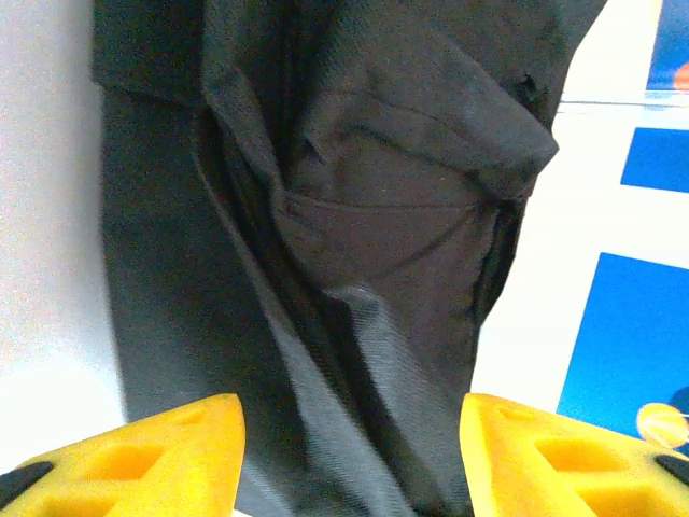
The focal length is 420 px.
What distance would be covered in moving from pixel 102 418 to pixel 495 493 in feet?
0.503

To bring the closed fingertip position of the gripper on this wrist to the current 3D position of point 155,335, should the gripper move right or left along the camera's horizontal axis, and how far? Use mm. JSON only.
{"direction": "left", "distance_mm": 66}

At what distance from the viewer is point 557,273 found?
0.697 metres

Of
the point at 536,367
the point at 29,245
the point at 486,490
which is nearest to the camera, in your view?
the point at 486,490

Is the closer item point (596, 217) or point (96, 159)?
point (96, 159)

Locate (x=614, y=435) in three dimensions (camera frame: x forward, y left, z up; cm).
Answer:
(7.1, -4.5, -3.0)

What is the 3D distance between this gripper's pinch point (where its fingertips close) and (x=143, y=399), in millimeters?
94

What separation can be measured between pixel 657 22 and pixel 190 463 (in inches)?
26.46

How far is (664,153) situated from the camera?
649mm

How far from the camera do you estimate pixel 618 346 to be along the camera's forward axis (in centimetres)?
64.0

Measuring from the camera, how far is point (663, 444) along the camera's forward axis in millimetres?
596

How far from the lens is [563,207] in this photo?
0.708 m

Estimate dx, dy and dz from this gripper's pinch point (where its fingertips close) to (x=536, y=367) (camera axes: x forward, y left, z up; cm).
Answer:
(59.7, -31.2, -14.5)

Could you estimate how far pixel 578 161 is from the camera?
707 millimetres

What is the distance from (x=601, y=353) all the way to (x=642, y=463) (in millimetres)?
696

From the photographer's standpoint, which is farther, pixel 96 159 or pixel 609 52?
pixel 609 52

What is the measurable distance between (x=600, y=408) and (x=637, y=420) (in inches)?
1.90

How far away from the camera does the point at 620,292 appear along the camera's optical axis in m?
0.649

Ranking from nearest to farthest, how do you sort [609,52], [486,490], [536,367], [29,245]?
[486,490], [29,245], [609,52], [536,367]

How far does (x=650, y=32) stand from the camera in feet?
1.721

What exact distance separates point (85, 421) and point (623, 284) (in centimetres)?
72.1

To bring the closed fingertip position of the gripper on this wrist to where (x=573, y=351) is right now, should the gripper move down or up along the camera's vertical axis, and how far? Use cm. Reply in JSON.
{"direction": "down", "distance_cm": 11.4}

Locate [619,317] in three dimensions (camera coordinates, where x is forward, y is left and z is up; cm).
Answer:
(64.5, -42.2, -9.1)

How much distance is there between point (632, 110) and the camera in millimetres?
665

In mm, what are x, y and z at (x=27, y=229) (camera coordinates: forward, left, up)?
(129, 98, 9)

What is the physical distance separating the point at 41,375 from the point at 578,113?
2.669 ft

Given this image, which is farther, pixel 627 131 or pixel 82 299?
pixel 627 131
